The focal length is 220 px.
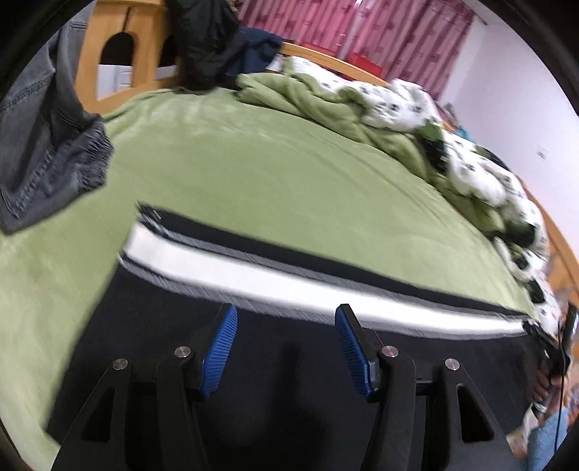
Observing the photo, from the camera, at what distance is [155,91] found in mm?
435

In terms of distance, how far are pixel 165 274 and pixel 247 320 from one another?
0.07 metres

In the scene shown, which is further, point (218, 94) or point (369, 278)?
point (218, 94)

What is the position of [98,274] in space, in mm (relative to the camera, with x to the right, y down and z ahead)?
(-165, 19, 145)

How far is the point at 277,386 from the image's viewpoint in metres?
0.14

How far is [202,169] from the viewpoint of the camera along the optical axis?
28.4 centimetres

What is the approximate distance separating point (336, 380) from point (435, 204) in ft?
1.97

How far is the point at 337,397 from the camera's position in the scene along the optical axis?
0.472 feet

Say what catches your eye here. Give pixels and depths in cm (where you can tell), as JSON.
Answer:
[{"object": "grey denim garment", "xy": [40, 151]}, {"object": "green sheet", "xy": [274, 174], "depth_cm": 32.8}, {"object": "pants", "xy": [274, 361], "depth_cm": 14.9}]

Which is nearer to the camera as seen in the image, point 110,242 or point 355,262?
point 110,242

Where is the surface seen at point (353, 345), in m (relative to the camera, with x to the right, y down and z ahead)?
(0.028, 0.038, 0.083)

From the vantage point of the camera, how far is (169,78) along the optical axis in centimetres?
49.7

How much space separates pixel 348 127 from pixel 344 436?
2.406 feet

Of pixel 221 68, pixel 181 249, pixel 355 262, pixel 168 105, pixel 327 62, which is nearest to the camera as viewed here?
pixel 181 249

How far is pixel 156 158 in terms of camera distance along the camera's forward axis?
27.3 cm

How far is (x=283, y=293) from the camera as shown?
0.597ft

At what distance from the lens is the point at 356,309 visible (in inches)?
7.75

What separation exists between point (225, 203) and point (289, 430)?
0.777 feet
